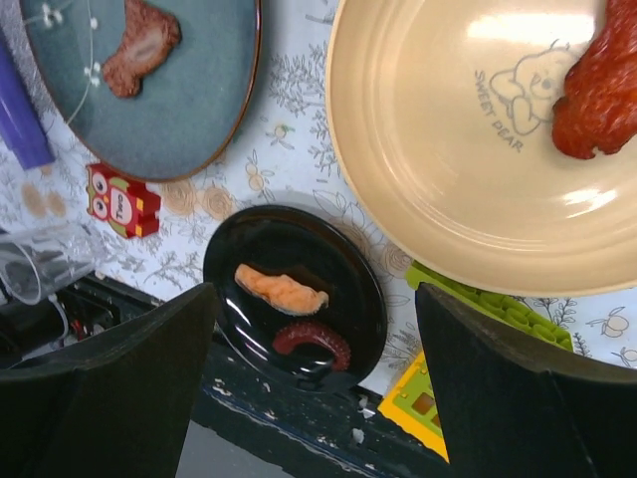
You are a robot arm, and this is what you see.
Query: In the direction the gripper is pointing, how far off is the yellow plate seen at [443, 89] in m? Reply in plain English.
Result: The forward offset of the yellow plate from the gripper's fingertips along the tool axis is 0.110 m.
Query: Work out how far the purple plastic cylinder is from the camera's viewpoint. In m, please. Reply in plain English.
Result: The picture puts the purple plastic cylinder at a depth of 0.345 m.
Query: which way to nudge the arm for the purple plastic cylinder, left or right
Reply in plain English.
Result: In this image, the purple plastic cylinder sits on the gripper's left.
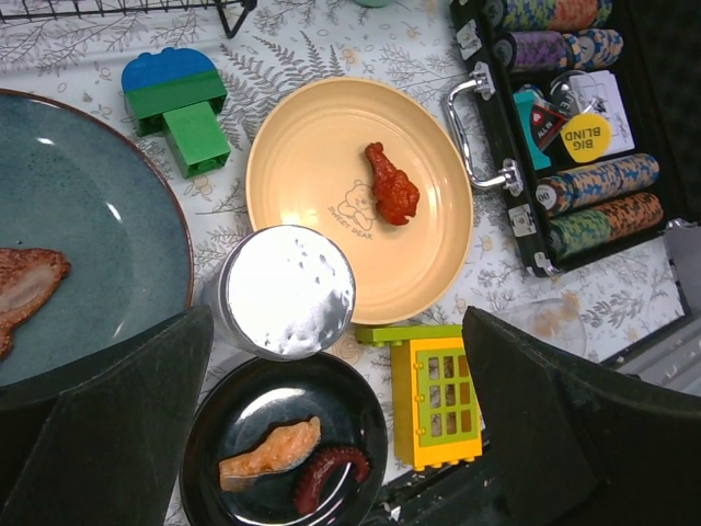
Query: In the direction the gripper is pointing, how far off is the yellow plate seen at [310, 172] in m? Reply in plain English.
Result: The forward offset of the yellow plate from the gripper's fingertips along the tool axis is 0.196 m.
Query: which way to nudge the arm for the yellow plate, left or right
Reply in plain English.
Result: In this image, the yellow plate sits on the gripper's left.
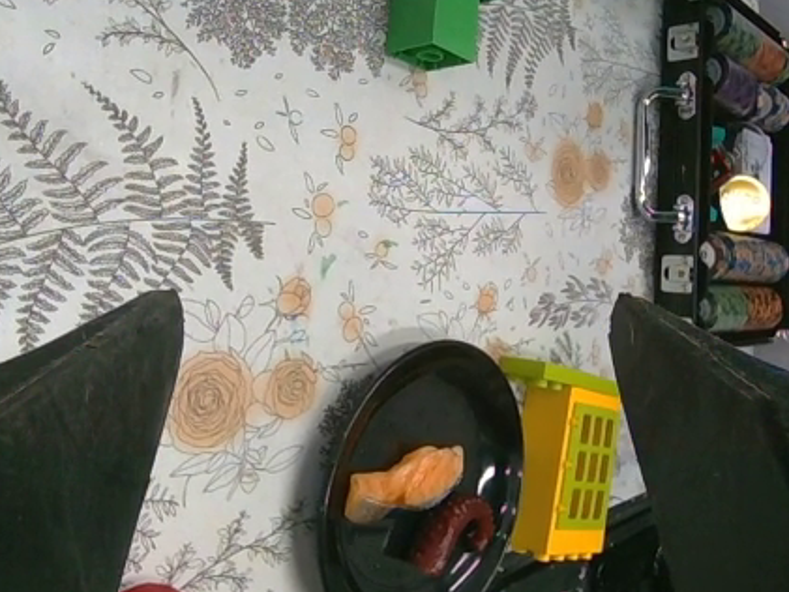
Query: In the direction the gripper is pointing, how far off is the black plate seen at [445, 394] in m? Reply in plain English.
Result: The forward offset of the black plate from the gripper's fingertips along the tool axis is 0.096 m.
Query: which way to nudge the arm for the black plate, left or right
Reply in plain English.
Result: In this image, the black plate sits on the gripper's right.
